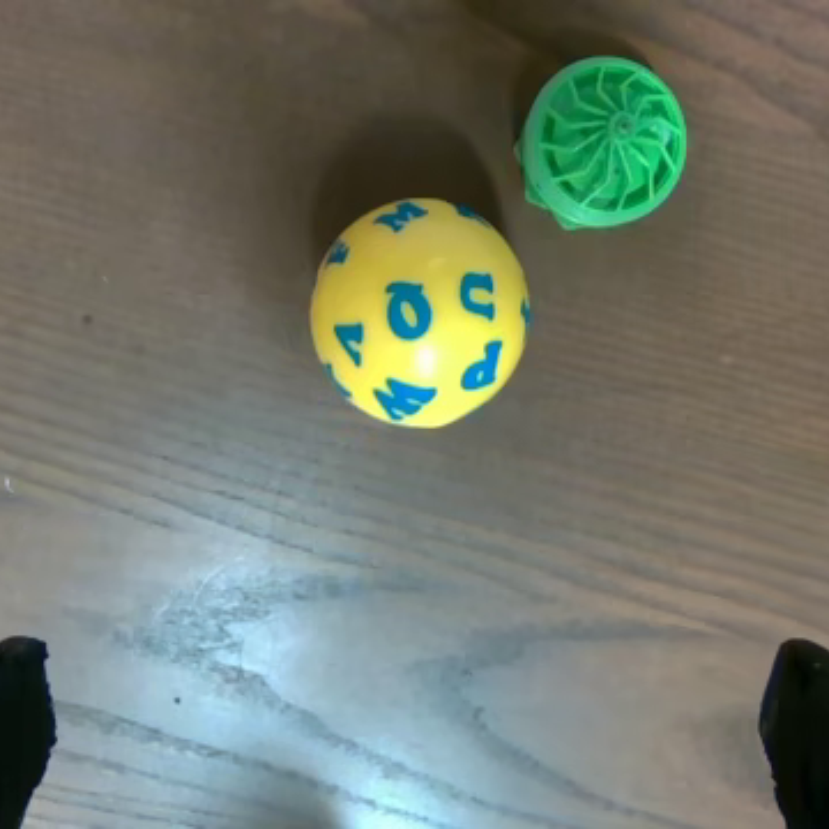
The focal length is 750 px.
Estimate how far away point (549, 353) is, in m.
0.26
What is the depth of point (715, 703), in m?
0.28
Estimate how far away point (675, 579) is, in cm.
27.1
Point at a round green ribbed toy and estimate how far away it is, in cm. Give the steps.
Position in the image: (604, 139)
Edge pixels: (602, 58), (602, 226)
Size in pixels = 226 - 58 = 168 px
True size ~ 5.1 cm
Distance from the camera = focal length * true size / size in pixels = 750 * 5.1 / 168 = 22.8 cm
